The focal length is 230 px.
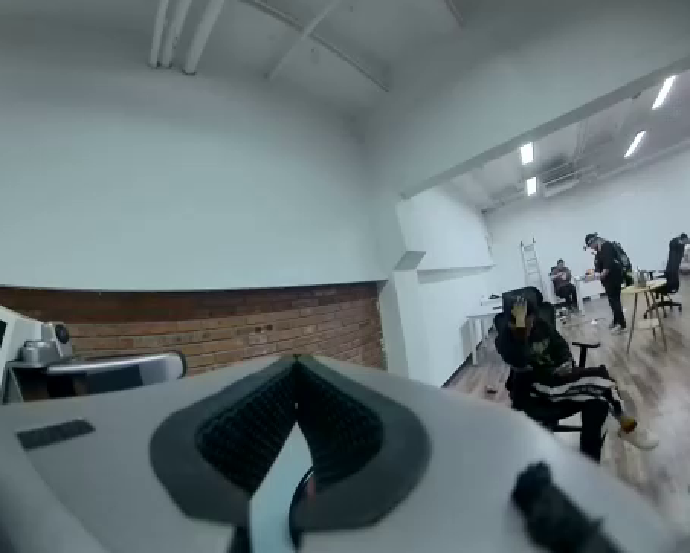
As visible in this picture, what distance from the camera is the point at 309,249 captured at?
1411 mm

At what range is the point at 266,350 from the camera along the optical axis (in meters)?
1.243

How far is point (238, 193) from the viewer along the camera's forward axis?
1103 mm

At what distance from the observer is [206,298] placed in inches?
40.55

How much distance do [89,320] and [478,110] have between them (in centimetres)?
270.7

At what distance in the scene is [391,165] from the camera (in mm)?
2004

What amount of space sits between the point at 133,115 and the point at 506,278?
7585mm

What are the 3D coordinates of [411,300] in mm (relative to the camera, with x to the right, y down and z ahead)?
(596, 215, 2110)

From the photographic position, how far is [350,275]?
1.654 metres

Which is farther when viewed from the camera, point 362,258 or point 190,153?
point 362,258

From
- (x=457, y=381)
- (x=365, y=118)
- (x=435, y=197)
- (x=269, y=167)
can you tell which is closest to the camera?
(x=269, y=167)

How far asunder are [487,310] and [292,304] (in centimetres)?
350.7

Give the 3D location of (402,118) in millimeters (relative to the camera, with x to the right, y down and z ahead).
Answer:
(588, -1425, 1860)

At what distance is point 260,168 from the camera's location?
1.228m

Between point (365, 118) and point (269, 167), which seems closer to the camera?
point (269, 167)

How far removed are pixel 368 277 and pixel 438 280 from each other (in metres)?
1.816

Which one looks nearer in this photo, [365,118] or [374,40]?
[374,40]

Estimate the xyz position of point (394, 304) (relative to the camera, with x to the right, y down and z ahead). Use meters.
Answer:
(0.418, 0.238, 1.982)

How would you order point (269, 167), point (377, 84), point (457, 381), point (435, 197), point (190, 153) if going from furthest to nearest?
point (435, 197), point (457, 381), point (377, 84), point (269, 167), point (190, 153)

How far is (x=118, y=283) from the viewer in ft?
2.116

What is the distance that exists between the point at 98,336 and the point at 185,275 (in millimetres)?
489

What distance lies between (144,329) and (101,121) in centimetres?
105.2

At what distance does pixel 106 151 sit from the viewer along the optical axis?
0.595 m
